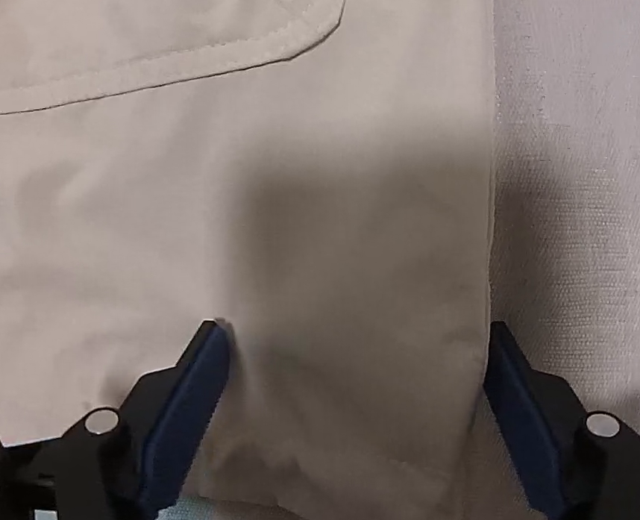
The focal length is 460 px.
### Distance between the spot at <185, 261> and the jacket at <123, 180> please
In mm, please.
30 millimeters

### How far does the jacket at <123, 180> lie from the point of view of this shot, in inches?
4.8 inches

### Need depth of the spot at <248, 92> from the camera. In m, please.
0.117 meters

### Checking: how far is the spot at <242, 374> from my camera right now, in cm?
11.8 centimeters

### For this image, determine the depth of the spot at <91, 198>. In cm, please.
12.5 centimeters

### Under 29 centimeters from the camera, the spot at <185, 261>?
yes

